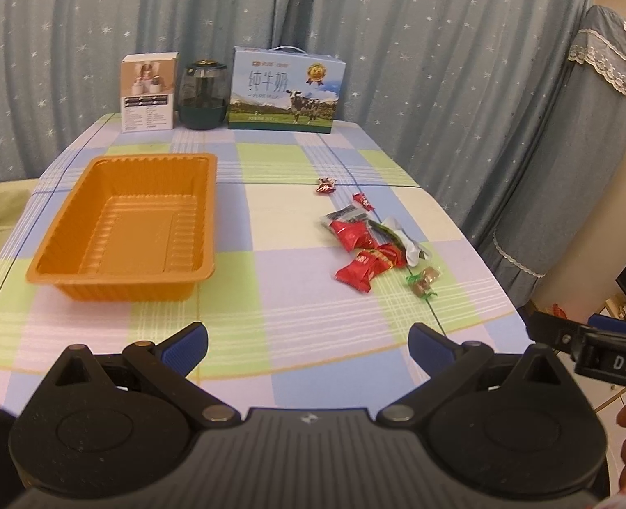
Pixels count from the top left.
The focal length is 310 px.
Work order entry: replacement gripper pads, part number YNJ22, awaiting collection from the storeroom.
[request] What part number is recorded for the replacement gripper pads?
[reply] YNJ22
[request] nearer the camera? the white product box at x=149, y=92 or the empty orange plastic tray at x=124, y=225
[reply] the empty orange plastic tray
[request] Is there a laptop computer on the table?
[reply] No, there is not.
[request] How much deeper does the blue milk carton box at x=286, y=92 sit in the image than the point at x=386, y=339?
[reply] 0.336 m
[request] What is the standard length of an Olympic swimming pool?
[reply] An Olympic swimming pool is 50 metres long.
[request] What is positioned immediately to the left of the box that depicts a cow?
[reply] A dark glass container with a lid stands immediately to the left of that box.
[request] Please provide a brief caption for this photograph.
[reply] Robot gripper facing a checkered table
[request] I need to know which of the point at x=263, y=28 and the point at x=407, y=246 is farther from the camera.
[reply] the point at x=263, y=28
